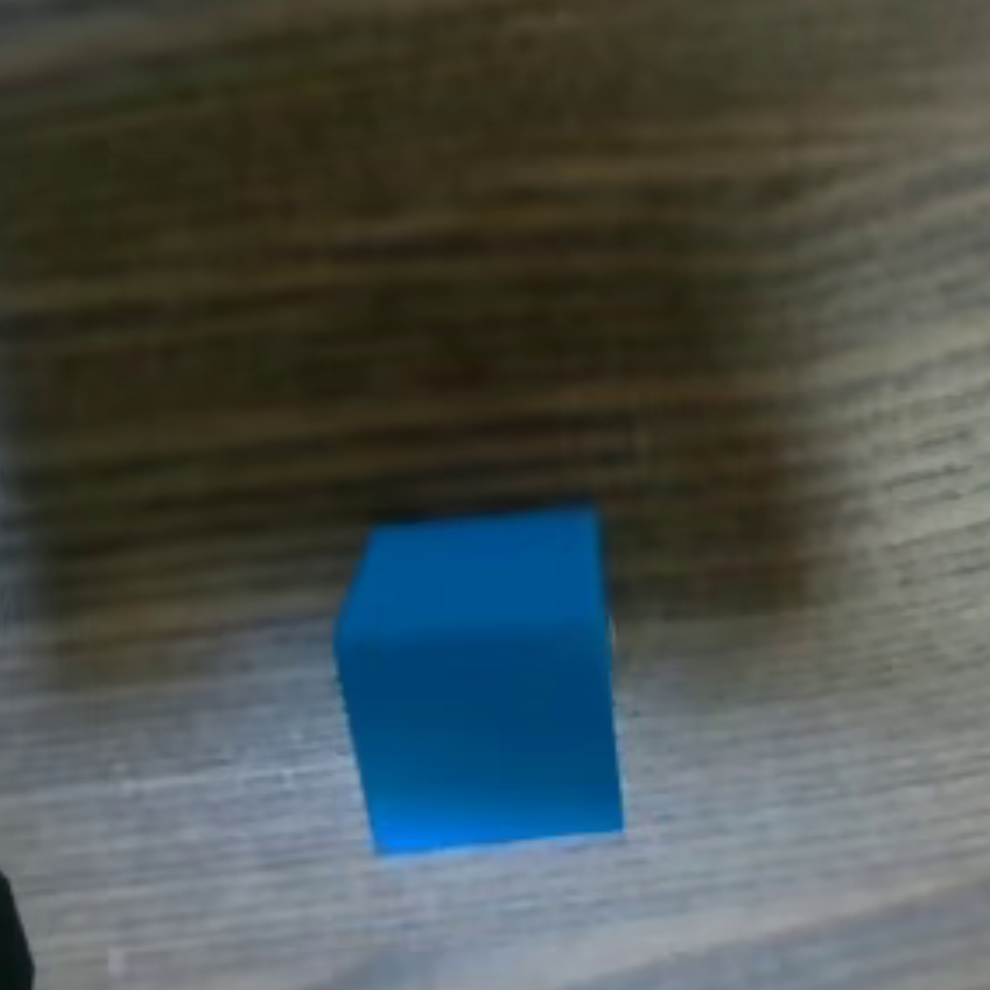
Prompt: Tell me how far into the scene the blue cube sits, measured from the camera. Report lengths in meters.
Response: roughly 0.108m

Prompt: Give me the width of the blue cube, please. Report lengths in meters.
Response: roughly 0.025m

